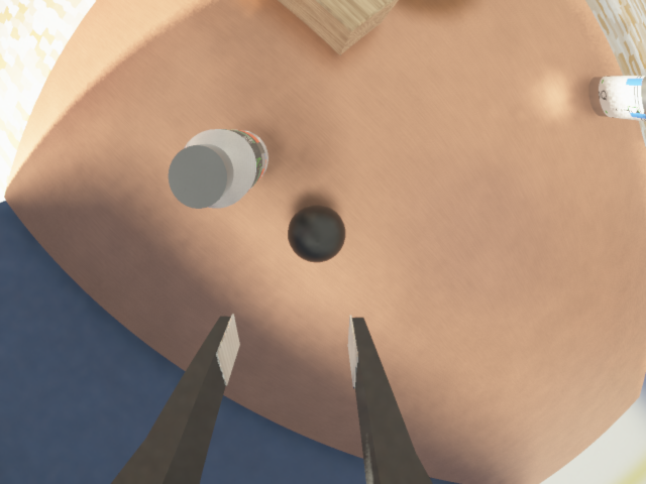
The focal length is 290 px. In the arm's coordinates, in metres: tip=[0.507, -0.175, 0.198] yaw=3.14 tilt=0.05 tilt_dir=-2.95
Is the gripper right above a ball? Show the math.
Ball: at (316, 233)
Spot straight below the gripper: (297, 235)
Offset right in the image: about 0.013 m
Offset up in the image: about 0.002 m
Image right, in the arm's axes = (cos(yaw), sin(yaw)) = (cos(3.14), sin(3.14)) = (-1.000, 0.002)
Image up, in the arm's axes = (-sin(yaw), cos(yaw)) = (-0.002, -1.000)
Move = offset right * image right + offset up * image up = 0.013 * (-1.000, 0.002) + 0.002 * (-0.002, -1.000) = (-0.013, -0.002) m
Target = tip + move = (0.507, -0.175) + (-0.013, -0.002) = (0.494, -0.177) m
Length of the move = sqrt((-0.013)^2 + (-0.002)^2) = 0.013 m
Lined up (within 0.02 m)? 0.013 < 0.02, so yes
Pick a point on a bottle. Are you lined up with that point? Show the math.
Bottle: at (217, 167)
Spot straight below the gripper: (297, 235)
Offset right in the image: about -0.034 m
Offset up in the image: about 0.054 m
Image right, in the arm's axes = (cos(yaw), sin(yaw)) = (cos(3.14), sin(3.14)) = (-1.000, 0.002)
Image up, in the arm's axes = (-sin(yaw), cos(yaw)) = (-0.002, -1.000)
Move = offset right * image right + offset up * image up = -0.034 * (-1.000, 0.002) + 0.054 * (-0.002, -1.000) = (0.034, -0.054) m
Target = tip + move = (0.507, -0.175) + (0.034, -0.054) = (0.541, -0.229) m
Length of the move = sqrt(0.034^2 + (-0.054)^2) = 0.064 m
Lined up (within 0.02 m)? 0.064 >= 0.02, so no
